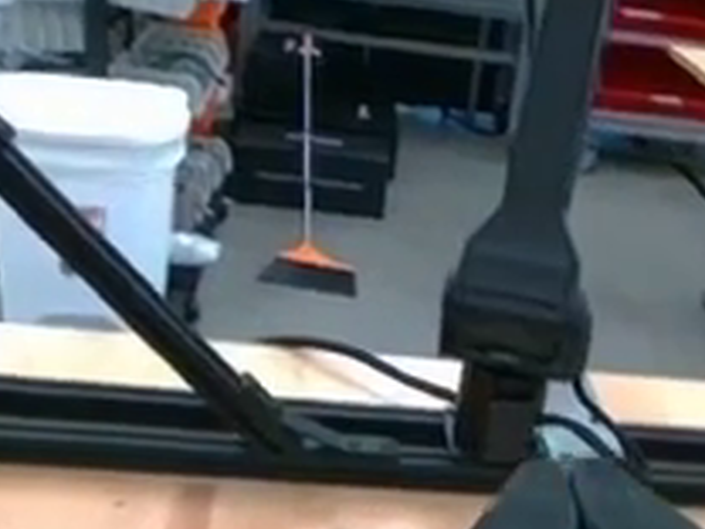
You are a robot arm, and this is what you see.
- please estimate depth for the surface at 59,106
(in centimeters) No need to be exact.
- 231 centimeters, roughly.
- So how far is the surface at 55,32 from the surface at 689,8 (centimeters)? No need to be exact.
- Roughly 253 centimeters in a straight line.
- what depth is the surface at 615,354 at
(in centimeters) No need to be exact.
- Roughly 288 centimeters from the viewpoint.
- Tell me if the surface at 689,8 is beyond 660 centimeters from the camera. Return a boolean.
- false
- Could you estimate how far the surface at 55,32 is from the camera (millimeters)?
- The surface at 55,32 sits about 2552 millimeters away.
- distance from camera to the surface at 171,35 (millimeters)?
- Looks like 2906 millimeters.
